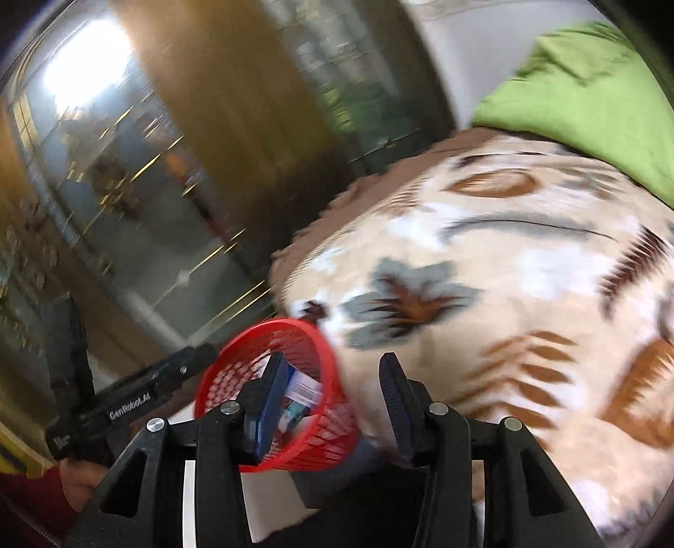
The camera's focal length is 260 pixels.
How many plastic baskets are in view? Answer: One
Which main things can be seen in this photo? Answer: A bed with a patterned cover, a basket, green fabric, a glass-fronted cabinet, gripper jaws and a person's hand
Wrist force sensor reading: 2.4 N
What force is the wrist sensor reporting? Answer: The wrist sensor is reporting a force of 2.4 N.
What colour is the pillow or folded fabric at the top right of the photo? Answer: Bright green
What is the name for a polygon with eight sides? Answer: A polygon with eight sides is called an octagon.
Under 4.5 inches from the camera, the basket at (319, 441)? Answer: No
